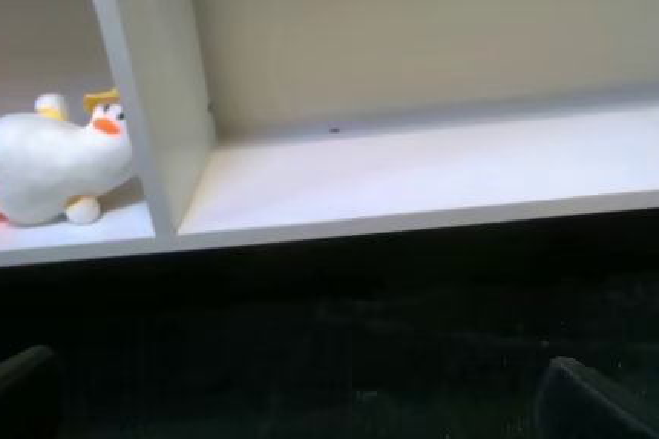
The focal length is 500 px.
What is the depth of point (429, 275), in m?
0.394
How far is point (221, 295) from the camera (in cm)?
40.4
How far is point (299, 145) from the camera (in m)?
0.433
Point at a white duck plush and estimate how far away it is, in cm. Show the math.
Location: (52, 163)
Edges: (15, 114), (25, 222)
Span in the image = √((25 - 15)² + (222 - 114)²) = 108 px
Physical span ≈ 7.4 cm
Depth = focal length · physical span / span in the image = 500 · 7.4 / 108 = 34.3 cm
